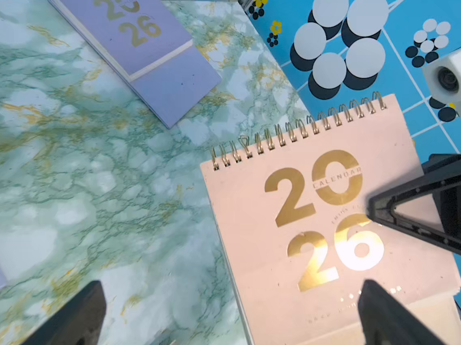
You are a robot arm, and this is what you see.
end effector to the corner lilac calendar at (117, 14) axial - 344 mm
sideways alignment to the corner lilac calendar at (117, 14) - left: 149 mm
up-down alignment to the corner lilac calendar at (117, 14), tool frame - up: 64 mm
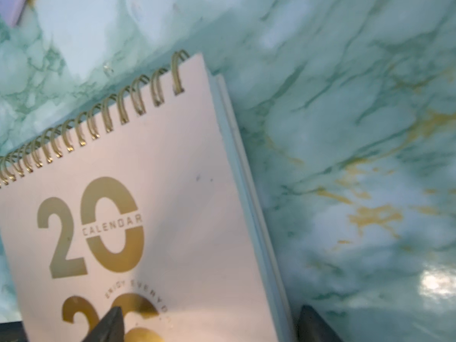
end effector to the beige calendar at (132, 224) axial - 23 mm
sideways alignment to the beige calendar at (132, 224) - left: 30 mm
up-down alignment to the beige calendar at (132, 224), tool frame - up: 23 mm
